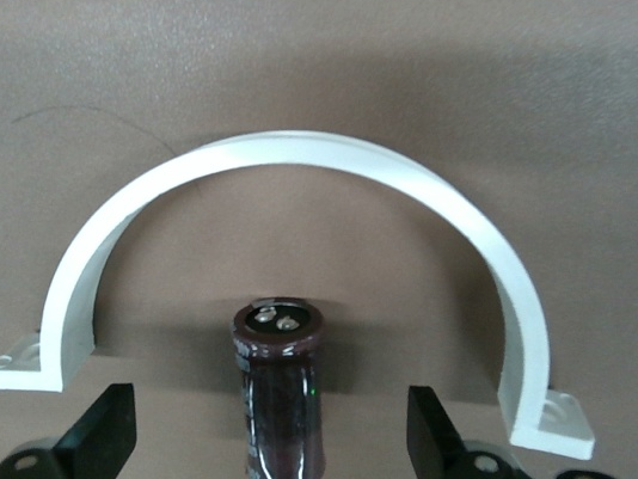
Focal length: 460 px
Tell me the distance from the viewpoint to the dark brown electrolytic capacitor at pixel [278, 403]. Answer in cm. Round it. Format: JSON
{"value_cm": 15}
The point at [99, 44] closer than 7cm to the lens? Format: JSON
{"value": false}
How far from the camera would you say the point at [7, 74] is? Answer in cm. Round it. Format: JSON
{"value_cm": 14}
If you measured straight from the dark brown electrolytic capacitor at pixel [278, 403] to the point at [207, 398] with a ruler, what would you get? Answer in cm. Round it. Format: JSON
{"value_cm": 5}
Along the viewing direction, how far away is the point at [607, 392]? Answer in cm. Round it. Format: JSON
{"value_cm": 17}
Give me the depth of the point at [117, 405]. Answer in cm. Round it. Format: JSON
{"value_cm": 14}
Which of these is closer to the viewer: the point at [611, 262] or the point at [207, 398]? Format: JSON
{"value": "point at [611, 262]"}
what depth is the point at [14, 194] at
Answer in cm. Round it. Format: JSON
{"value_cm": 15}
